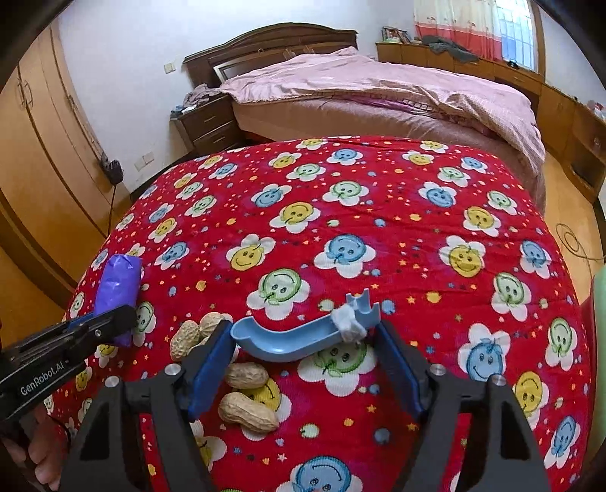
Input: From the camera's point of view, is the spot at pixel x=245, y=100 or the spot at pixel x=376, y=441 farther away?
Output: the spot at pixel x=245, y=100
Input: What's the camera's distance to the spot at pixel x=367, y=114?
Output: roughly 73.2 centimeters
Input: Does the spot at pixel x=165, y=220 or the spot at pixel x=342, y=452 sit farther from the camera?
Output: the spot at pixel x=165, y=220
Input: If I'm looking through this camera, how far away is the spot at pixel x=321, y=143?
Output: roughly 27.6 centimeters
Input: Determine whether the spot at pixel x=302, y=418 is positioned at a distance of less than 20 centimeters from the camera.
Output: yep
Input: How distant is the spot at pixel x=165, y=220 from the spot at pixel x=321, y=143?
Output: roughly 22.0 centimeters
